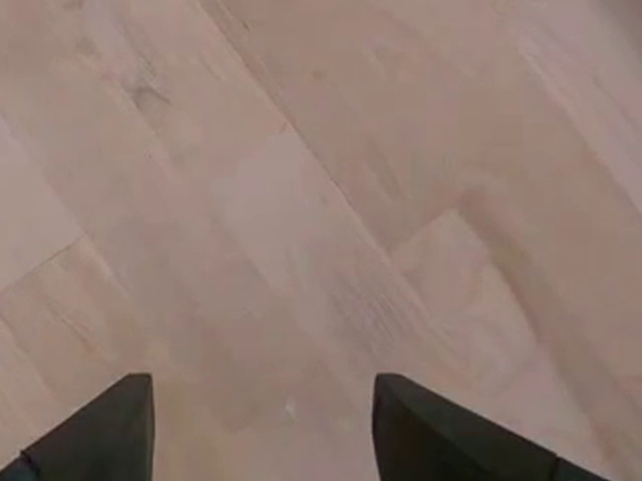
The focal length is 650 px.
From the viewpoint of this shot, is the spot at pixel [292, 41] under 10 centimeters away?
No
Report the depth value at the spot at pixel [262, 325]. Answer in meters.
About 0.264 meters
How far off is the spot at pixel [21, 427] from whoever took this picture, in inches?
About 9.4 inches
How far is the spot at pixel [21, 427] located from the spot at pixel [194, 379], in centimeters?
About 7.2 centimeters
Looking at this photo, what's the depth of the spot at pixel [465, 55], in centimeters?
About 29.8 centimeters
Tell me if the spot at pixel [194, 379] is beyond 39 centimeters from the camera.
No
